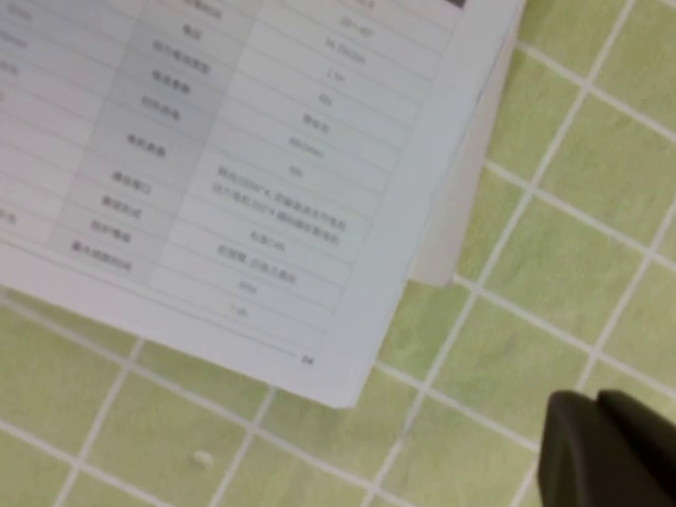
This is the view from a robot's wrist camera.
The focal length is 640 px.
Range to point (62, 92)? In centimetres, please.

Its depth is about 19.7cm.

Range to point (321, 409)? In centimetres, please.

Its depth is about 23.1cm.

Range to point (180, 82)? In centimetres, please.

Its depth is about 20.1cm.

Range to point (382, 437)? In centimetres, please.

Its depth is about 23.3cm.

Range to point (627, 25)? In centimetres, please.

Its depth is about 23.0cm.

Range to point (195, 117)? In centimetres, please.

Its depth is about 20.4cm.

